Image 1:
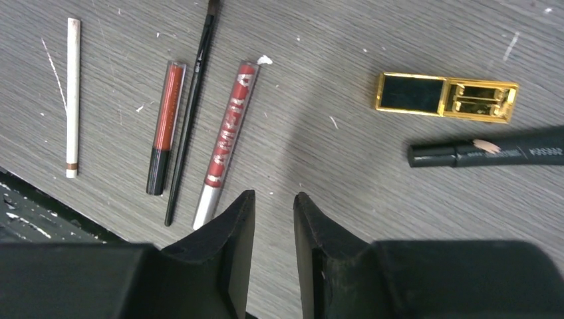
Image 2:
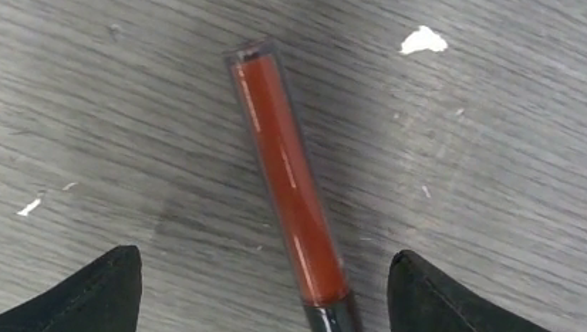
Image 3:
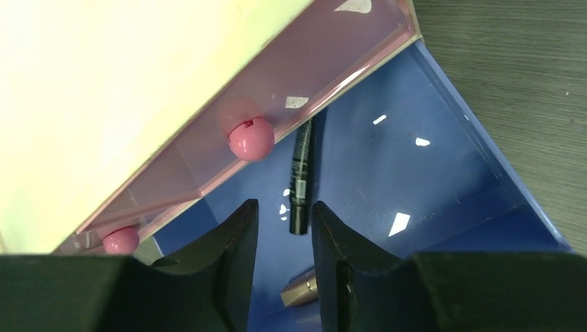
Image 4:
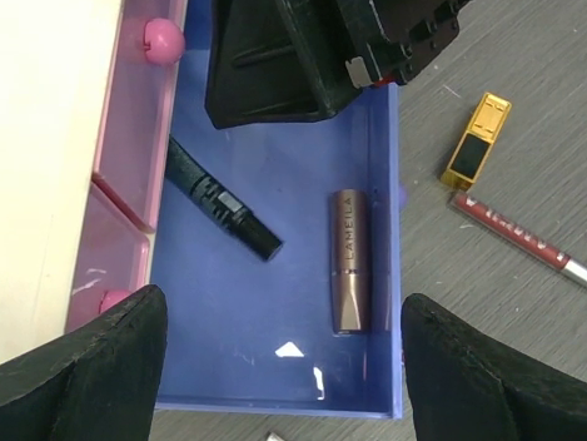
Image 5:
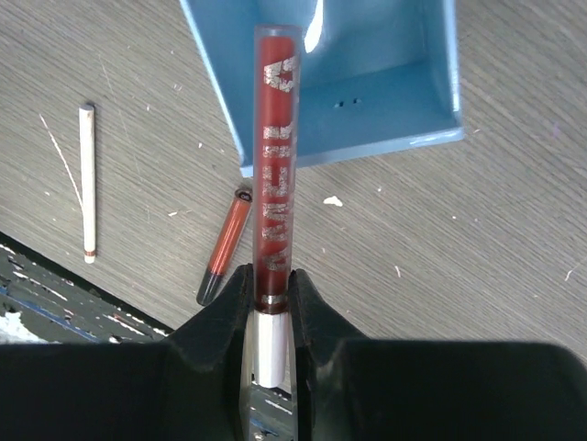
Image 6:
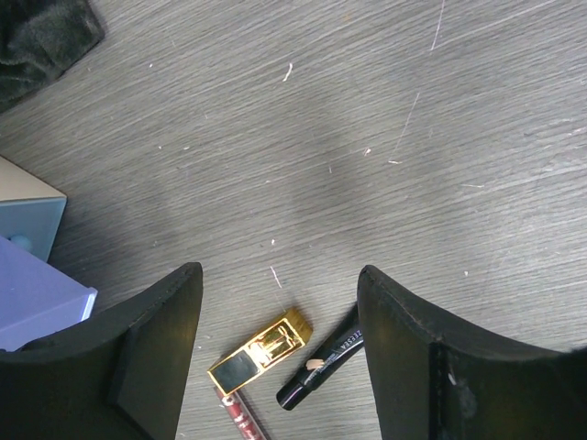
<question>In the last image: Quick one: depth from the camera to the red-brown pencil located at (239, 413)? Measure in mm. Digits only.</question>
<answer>285</answer>
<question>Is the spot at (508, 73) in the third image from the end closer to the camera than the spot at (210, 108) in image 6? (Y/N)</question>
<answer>N.</answer>
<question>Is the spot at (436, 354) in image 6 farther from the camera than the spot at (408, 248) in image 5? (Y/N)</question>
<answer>N.</answer>
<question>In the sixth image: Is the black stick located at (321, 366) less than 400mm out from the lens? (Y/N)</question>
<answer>Y.</answer>
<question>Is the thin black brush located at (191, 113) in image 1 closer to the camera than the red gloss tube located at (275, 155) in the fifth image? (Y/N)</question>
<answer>N.</answer>
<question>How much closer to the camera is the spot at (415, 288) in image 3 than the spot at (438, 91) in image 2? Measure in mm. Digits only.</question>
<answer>116</answer>
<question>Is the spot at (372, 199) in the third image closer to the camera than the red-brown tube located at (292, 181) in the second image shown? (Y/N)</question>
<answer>N.</answer>
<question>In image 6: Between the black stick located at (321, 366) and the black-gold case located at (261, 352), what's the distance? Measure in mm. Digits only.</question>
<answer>41</answer>
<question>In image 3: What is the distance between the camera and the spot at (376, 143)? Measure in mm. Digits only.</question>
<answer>214</answer>
